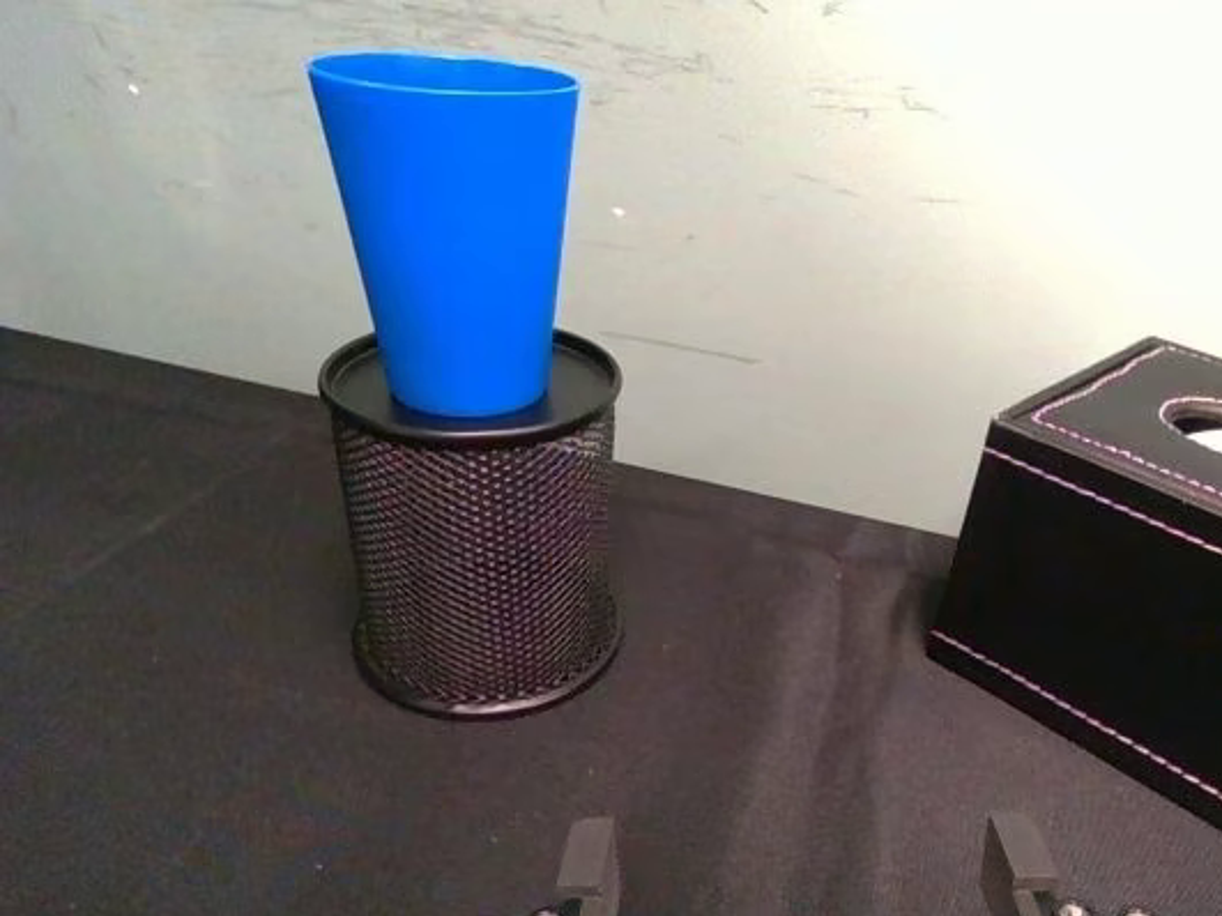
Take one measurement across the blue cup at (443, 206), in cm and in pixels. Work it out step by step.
Actual span ≈ 9.5 cm
Endpoints: (443, 56), (443, 415)
Span in the image = 415 - 56 = 359 px
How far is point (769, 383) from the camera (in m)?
0.658
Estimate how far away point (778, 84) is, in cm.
55.0
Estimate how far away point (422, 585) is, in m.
0.256
